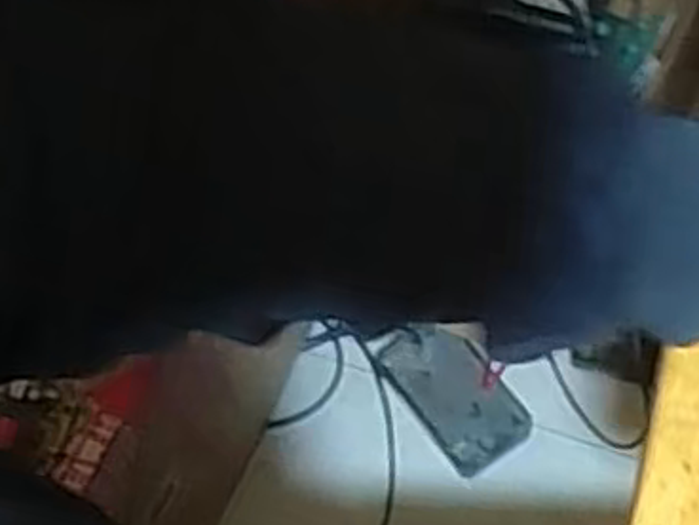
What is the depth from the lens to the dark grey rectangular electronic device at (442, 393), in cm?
110.4
